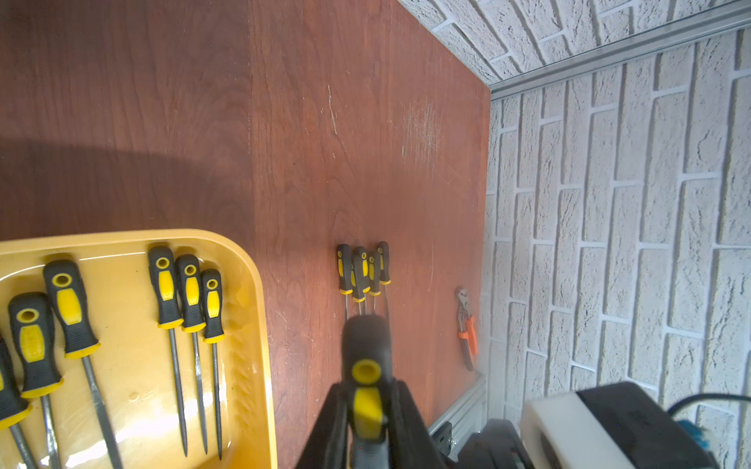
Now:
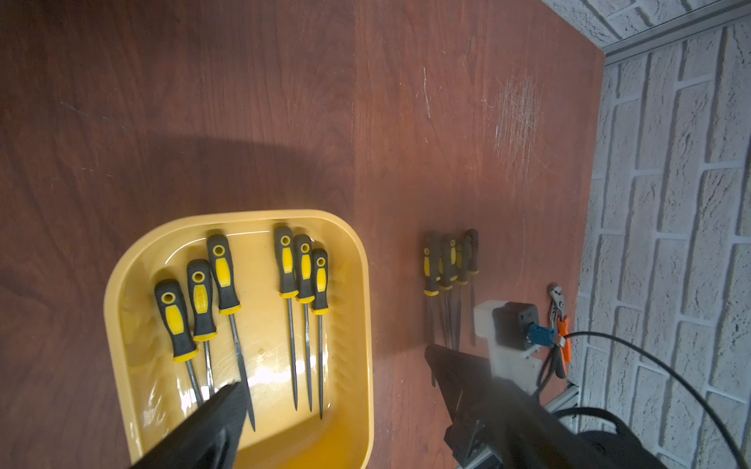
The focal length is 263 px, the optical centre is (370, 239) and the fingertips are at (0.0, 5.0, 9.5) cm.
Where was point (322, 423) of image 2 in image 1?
[222, 464]
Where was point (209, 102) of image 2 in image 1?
[48, 99]
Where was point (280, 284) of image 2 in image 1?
[159, 313]
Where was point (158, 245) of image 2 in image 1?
out of view
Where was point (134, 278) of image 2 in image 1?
out of view
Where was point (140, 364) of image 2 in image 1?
out of view
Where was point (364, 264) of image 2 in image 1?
[258, 288]
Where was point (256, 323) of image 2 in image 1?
[125, 363]
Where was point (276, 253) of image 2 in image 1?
[151, 277]
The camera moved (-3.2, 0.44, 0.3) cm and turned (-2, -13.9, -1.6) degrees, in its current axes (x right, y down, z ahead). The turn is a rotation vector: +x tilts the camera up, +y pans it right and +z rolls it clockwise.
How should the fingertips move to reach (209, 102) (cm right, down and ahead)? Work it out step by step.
In image 1: (48, 99)
Lens distortion: small
Without the rotation = (48, 99) rotated by (2, 13.9, 1.6) degrees = (172, 112)
Parallax in x = 172 - 209 = -37 px
Pixels from centre = 172 - 370 = -198 px
Depth = (focal length * move right - pixels from centre * move ahead) / parallax = (263 * (-3.2) - (-198) * 0.3) / (-37) = (-841.6 - (-59.4)) / (-37) = -782.2 / (-37) = 21.1 cm
Right of the camera: about -12.9 cm
Down from the camera: about -10.4 cm
From the fingertips = (right, down, depth) - fingertips = (-12.9, -10.4, 21.1) - (0.0, 5.0, 9.5) = (-12.9, -15.4, 11.6) cm
Between the fingers? no
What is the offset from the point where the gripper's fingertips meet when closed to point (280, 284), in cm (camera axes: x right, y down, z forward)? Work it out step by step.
In image 1: (159, 313)
Lens distortion: small
Without the rotation = (159, 313) rotated by (2, 13.9, 1.6) degrees = (248, 289)
Parallax in x = 248 - 280 = -32 px
Pixels from centre = 248 - 370 = -122 px
Depth = (focal length * move right - pixels from centre * move ahead) / parallax = (263 * (-3.2) - (-122) * 0.3) / (-32) = (-841.6 - (-36.6)) / (-32) = -805 / (-32) = 25.2 cm
Right of the camera: about -8.6 cm
Down from the camera: about 4.0 cm
From the fingertips = (right, down, depth) - fingertips = (-8.6, 4.0, 25.2) - (0.0, 5.0, 9.5) = (-8.6, -1.0, 15.7) cm
Between the fingers? no
